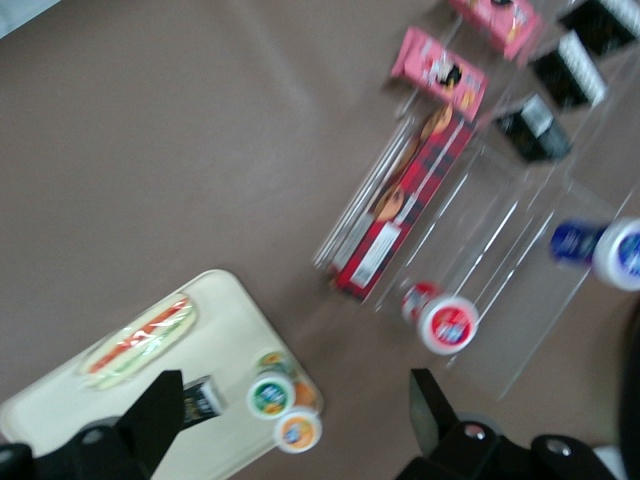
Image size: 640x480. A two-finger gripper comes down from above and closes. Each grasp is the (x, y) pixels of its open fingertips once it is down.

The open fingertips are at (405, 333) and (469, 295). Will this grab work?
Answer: Yes

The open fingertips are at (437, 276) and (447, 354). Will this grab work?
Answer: Yes

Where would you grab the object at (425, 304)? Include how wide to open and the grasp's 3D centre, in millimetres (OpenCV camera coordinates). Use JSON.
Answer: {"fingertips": [[414, 345], [463, 288]], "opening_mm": 79, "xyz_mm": [122, 82, 410]}

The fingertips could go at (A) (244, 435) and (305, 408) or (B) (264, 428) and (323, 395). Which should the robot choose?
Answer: B

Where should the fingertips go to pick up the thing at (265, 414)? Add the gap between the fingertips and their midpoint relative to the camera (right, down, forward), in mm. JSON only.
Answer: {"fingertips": [[263, 424], [307, 373]], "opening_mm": 89, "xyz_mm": [-51, 206, 498]}

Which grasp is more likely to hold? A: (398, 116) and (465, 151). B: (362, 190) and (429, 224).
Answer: B

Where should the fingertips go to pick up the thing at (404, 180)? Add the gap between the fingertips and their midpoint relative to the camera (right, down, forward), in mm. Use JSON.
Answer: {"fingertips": [[375, 190], [419, 219]], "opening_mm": 64, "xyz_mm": [86, -42, 452]}

